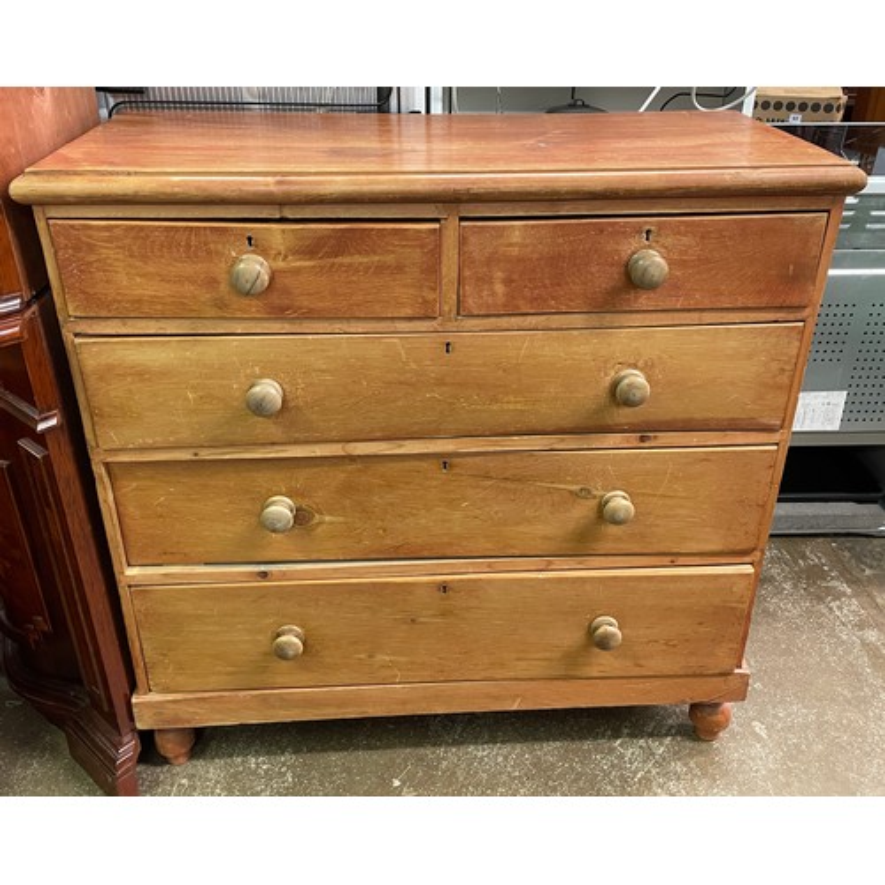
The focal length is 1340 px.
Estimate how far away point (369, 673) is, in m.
2.038
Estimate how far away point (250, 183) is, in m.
1.667
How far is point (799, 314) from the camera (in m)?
1.815
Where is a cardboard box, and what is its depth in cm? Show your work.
Position in the image: (799, 103)
Opposite edges: (753, 105), (845, 103)
Span in the image = √((845 - 753)² + (105 - 103)²) = 92 px
True span ≈ 17.9 cm
Distance from the camera = focal length · true span / span in the image = 1340 · 17.9 / 92 = 260.7 cm
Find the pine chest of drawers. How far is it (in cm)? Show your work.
Position in the image: (438, 404)
Opposite edges: (84, 418), (799, 383)
Span in the image = √((799 - 84)² + (418 - 383)²) = 716 px
True span ≈ 97.8 cm
Distance from the camera = focal length · true span / span in the image = 1340 · 97.8 / 716 = 183.0 cm
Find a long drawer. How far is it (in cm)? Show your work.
Position in the image: (434, 383)
Opposite edges: (89, 393), (790, 372)
Span in the image = √((790 - 89)² + (393 - 372)²) = 701 px
True span ≈ 94.7 cm
Distance from the camera = focal length · true span / span in the image = 1340 · 94.7 / 701 = 181.0 cm
